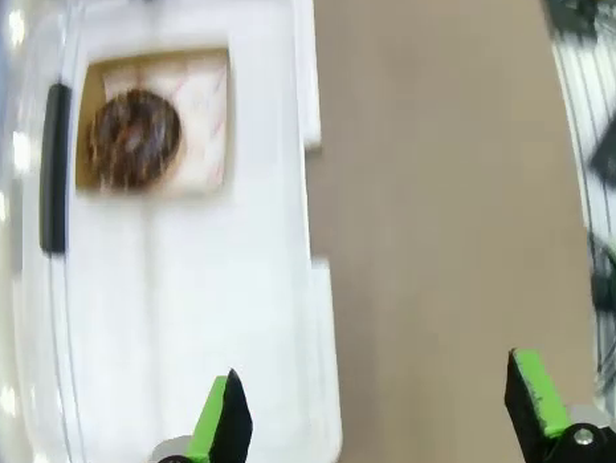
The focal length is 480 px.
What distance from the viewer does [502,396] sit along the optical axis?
1.279 feet

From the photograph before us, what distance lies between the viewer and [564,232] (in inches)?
15.97

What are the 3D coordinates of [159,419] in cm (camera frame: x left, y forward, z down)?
(13.1, 38.7, 16.4)

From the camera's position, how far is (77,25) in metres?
0.431

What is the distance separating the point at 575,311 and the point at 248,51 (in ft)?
1.286

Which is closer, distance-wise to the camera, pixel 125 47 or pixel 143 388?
pixel 143 388

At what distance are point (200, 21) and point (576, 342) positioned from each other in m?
0.472

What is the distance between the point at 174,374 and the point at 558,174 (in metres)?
0.397

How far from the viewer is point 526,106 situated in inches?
16.52

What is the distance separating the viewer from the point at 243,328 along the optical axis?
399 millimetres

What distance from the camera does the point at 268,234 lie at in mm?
409

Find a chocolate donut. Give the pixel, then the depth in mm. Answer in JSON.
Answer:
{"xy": [135, 134], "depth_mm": 399}

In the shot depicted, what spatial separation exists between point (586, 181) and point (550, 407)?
55.2 cm

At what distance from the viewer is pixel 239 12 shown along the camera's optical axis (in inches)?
16.90

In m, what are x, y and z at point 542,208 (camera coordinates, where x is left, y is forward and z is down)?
(-0.217, 0.409, -0.021)

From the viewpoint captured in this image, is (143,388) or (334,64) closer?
(143,388)

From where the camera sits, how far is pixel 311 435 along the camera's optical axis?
0.378 metres
